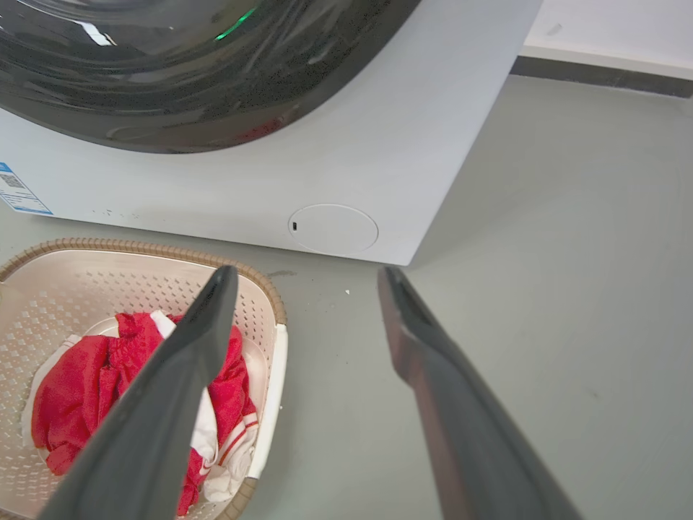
> Do you think pixel (660, 310) or pixel (564, 418) is closer to the camera? Tell me briefly.
Looks like pixel (564, 418).
> Is the separation between pixel (514, 373) and the camera under 11 inches? (yes/no)
no
> Camera distance of pixel (359, 396)? Tell me briefly.
Close to 17 inches.
> Where along the depth axis is pixel (149, 240), counting from the camera? Tell me briefly.
Somewhere near 21 inches.
> Guess how far pixel (317, 391) is from the lens. Tell me briefly.
Roughly 17 inches from the viewpoint.
> How far away from the viewer does pixel (397, 409) sit? Tell me briefly.
Roughly 17 inches.
